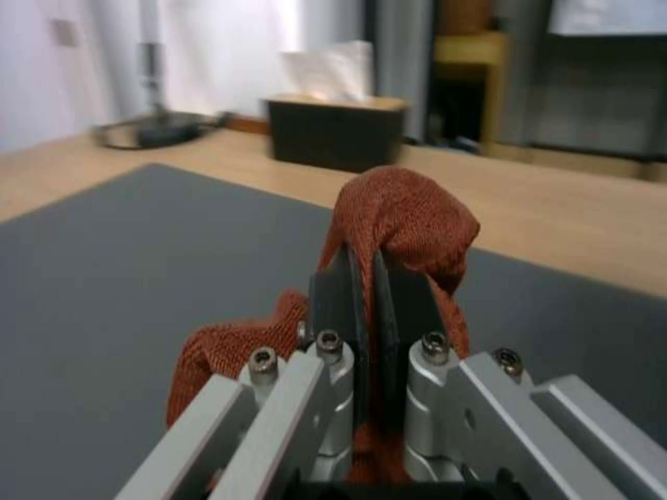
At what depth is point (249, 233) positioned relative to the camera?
41.7cm

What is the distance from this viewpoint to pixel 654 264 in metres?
0.342

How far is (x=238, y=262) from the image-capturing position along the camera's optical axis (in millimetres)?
369

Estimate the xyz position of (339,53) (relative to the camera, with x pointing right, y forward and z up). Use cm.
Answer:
(0.9, 51.3, 22.6)

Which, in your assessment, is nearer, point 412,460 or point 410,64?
point 412,460

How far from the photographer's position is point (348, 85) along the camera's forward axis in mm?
530

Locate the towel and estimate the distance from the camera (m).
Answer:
(403, 222), 0.133 m

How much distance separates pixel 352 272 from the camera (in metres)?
0.114

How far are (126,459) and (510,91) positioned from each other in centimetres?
268.2

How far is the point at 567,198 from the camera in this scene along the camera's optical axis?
464 mm

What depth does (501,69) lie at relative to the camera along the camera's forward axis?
205.1cm

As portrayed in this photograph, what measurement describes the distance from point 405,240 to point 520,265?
272 mm

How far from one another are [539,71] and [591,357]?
96.55 inches

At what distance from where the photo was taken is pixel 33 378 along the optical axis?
0.854 feet

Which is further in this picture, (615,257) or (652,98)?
(652,98)

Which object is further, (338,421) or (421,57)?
(421,57)

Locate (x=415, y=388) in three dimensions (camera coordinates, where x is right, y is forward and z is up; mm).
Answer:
(21, 85, -26)

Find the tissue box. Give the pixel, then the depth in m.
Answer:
(335,131), 0.543 m

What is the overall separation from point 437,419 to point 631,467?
0.121 feet
